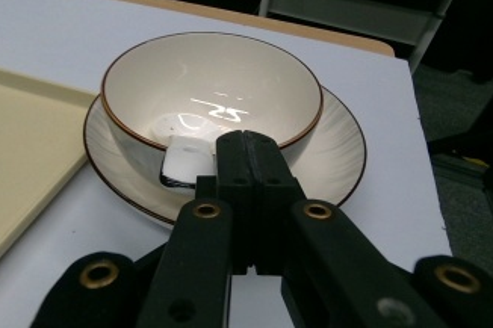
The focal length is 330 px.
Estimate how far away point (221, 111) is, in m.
0.22
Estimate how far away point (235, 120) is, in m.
0.22
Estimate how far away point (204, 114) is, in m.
0.22
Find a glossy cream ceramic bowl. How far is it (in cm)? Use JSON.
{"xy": [220, 82], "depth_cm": 21.8}
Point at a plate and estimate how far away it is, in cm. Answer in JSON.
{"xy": [327, 170], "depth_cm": 21.6}
